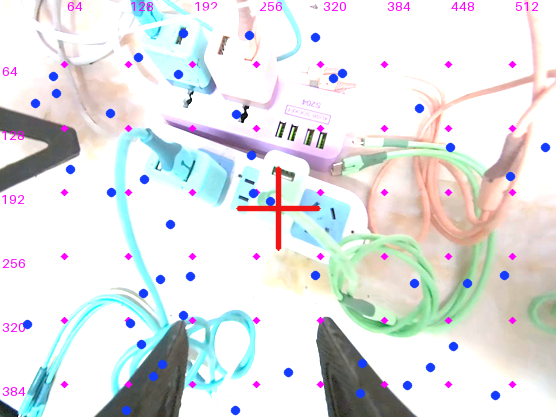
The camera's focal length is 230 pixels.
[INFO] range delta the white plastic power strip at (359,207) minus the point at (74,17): -6 cm
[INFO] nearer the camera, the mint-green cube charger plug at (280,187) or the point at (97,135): the mint-green cube charger plug at (280,187)
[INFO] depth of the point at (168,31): 14 cm
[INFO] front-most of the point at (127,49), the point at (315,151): the point at (315,151)
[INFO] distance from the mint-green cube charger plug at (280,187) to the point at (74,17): 32 cm
